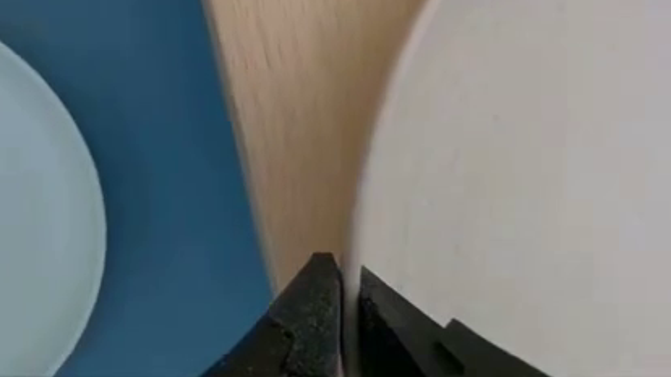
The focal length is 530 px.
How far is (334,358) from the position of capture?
2.61 inches

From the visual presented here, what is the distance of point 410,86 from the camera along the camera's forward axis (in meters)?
0.117

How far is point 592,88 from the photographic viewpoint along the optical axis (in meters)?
0.141

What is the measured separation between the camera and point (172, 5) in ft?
0.796

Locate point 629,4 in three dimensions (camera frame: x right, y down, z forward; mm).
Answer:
(73, -47, 138)

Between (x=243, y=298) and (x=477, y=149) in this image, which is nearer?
(x=477, y=149)

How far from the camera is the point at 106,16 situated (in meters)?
0.233

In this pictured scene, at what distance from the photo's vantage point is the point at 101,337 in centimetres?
25.4

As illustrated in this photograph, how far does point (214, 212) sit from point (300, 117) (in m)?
0.152

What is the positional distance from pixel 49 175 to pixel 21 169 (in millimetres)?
12

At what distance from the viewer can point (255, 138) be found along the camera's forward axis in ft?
0.405

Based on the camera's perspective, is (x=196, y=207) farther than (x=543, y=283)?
Yes

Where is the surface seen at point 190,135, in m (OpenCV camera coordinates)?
(-0.072, -0.027, 0.255)

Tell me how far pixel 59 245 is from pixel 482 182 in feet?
0.635

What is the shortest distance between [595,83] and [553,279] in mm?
52

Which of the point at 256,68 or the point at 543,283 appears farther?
the point at 543,283

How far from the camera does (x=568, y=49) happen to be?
0.443 feet
